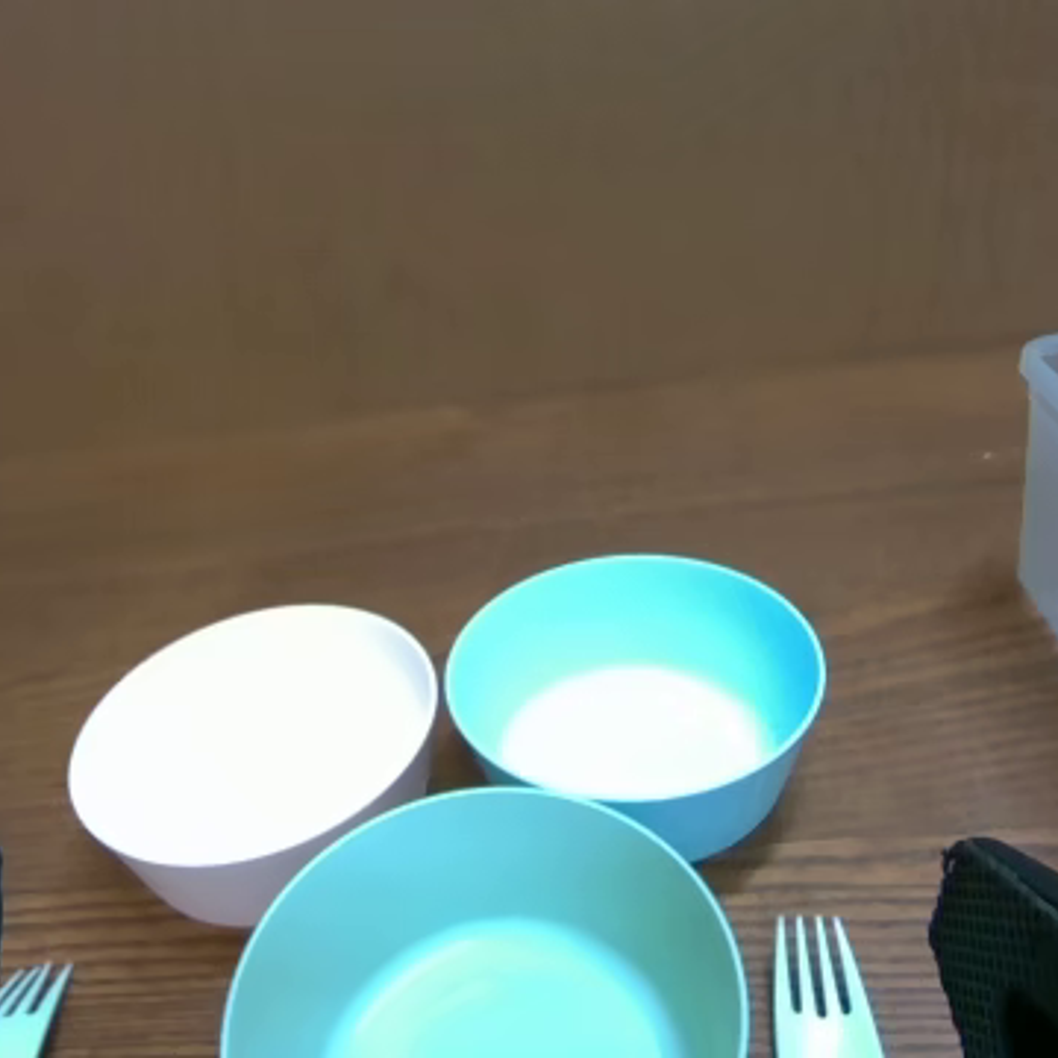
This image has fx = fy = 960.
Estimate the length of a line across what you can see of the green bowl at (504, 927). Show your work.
Physical span ≈ 11.4 cm
Opposite edges: (260, 922), (727, 922)
Span in the image = 727 - 260 = 467 px
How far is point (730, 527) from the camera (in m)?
0.451
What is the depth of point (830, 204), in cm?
54.0
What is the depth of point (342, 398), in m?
0.615
